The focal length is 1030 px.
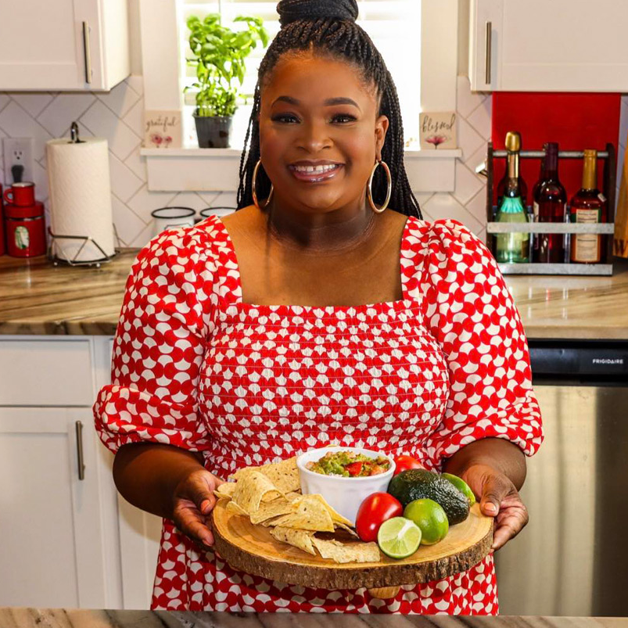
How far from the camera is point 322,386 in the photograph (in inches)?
54.4

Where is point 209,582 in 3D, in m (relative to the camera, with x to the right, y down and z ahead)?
(-0.15, 0.38, 1.46)

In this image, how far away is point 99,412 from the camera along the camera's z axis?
4.73 feet

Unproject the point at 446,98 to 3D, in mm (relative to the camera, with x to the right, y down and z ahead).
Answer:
(358, -580, 2789)

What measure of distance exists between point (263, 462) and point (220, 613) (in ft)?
0.90

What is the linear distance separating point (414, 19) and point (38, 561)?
5.55 feet

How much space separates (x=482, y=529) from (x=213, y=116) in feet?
6.11

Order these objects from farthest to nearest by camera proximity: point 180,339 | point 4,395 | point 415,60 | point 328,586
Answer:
point 415,60 > point 4,395 > point 180,339 > point 328,586

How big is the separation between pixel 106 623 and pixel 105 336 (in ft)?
3.98

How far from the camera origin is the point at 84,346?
2326 mm

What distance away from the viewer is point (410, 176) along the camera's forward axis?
285cm

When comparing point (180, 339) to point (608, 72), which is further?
point (608, 72)

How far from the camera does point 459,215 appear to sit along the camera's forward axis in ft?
9.43

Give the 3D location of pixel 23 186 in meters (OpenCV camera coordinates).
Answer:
(-0.79, -0.35, 2.82)

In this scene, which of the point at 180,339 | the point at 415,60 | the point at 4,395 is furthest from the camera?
the point at 415,60

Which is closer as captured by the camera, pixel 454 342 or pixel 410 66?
pixel 454 342

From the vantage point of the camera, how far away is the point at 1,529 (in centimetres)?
247

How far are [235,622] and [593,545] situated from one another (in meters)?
1.42

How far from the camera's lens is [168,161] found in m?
2.86

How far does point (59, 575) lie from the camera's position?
2.49 metres

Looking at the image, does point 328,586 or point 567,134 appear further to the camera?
point 567,134

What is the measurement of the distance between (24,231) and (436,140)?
115 cm

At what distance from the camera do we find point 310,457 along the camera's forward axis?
1.29 meters
